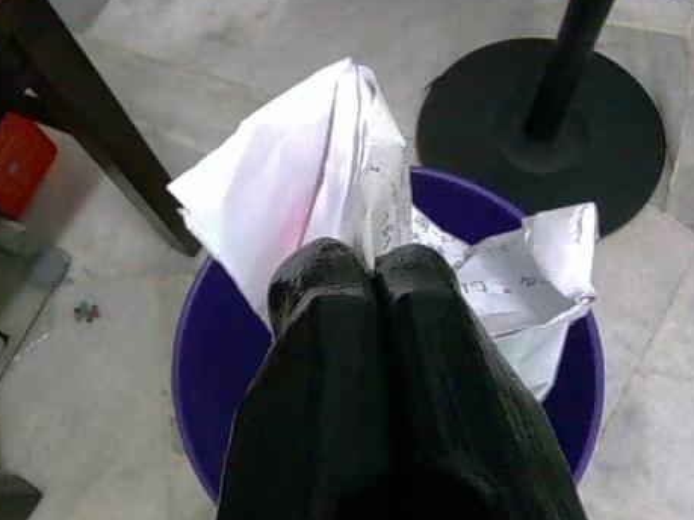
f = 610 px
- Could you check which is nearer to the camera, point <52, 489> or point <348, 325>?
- point <348, 325>
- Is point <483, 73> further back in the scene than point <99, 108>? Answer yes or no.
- yes
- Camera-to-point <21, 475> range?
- roughly 679 millimetres
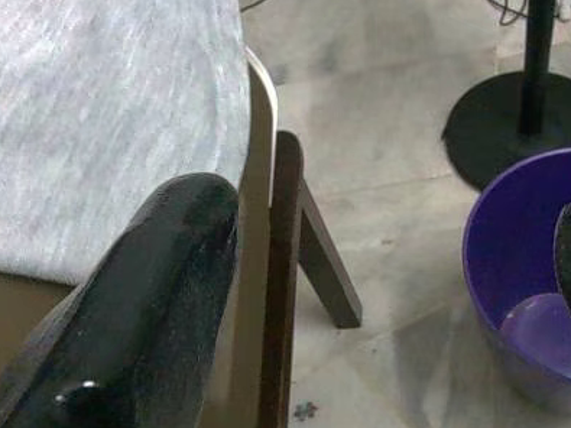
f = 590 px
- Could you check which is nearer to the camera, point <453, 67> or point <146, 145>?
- point <146, 145>
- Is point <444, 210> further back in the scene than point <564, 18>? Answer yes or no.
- no
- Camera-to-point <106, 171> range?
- roughly 246 millimetres
